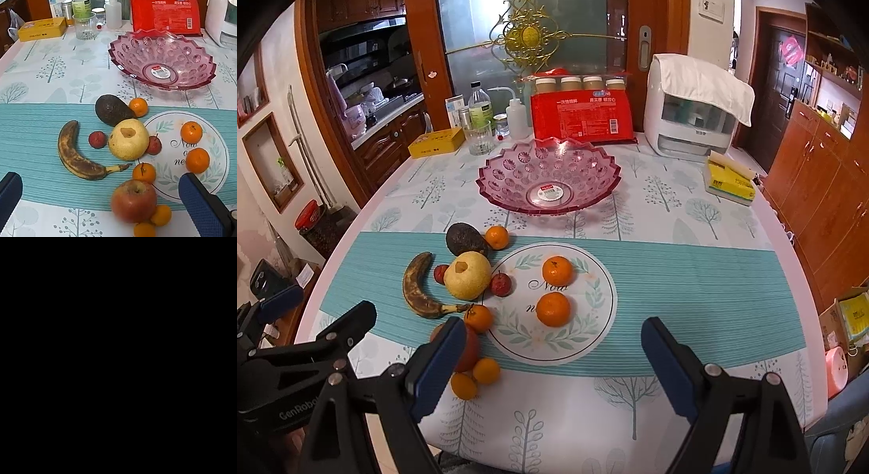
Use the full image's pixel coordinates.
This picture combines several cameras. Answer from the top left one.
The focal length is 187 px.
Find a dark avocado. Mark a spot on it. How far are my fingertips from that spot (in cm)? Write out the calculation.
Where the fingertips would meet: pixel (98, 169), depth: about 13.1 cm
Dark avocado: pixel (113, 110), depth: about 34.7 cm
Forward = object depth - fingertip depth = 34.7 - 13.1 = 21.6 cm
Right of the fingertips: about 2.9 cm
Down from the fingertips: about -5.5 cm
Distance = sqrt(forward^2 + right^2 + down^2) = sqrt(21.6^2 + 2.9^2 + (-5.5)^2) = 22.5 cm
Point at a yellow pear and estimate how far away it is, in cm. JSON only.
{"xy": [129, 139], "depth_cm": 29.4}
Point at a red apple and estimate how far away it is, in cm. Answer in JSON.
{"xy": [133, 201], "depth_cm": 23.3}
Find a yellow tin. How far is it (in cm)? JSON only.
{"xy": [42, 29], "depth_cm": 63.1}
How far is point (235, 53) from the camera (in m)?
0.551
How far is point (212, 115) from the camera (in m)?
0.381
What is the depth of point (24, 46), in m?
0.638
